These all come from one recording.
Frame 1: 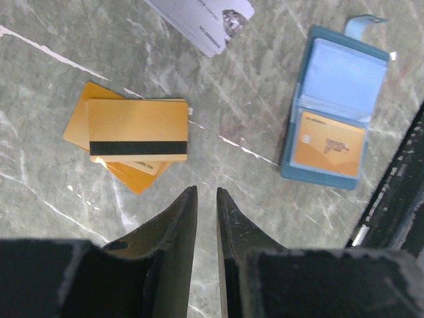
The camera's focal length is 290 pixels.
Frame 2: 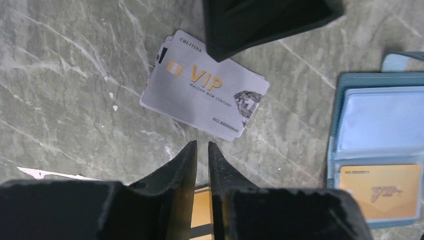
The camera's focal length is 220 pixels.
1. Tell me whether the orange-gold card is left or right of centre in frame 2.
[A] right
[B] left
[A]
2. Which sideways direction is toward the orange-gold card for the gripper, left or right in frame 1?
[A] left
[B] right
[B]
